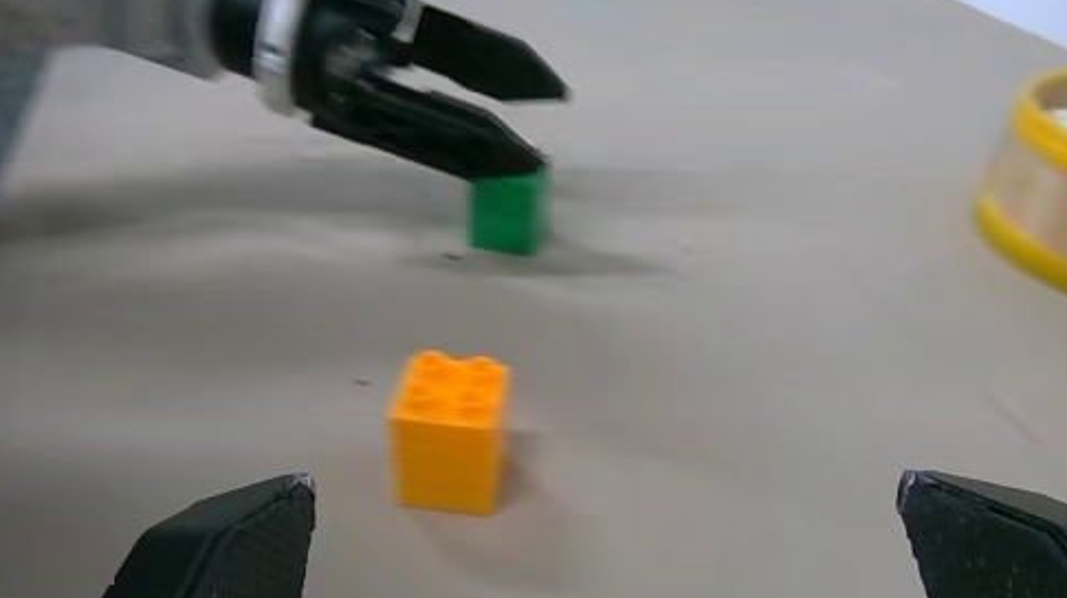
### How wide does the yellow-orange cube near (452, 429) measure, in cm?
Just about 3.2 centimetres.

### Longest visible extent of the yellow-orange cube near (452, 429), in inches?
Somewhere around 1.8 inches.

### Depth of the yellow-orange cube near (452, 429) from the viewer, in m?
The camera is 0.242 metres from the yellow-orange cube near (452, 429).

